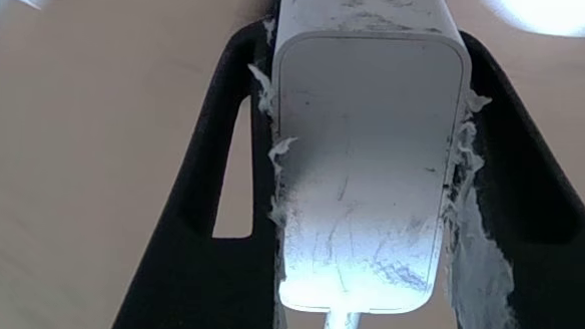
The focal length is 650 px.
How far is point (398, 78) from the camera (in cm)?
9.7
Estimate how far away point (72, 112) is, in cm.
29.9
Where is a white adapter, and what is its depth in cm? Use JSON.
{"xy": [371, 71], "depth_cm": 9.7}
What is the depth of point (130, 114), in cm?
29.8
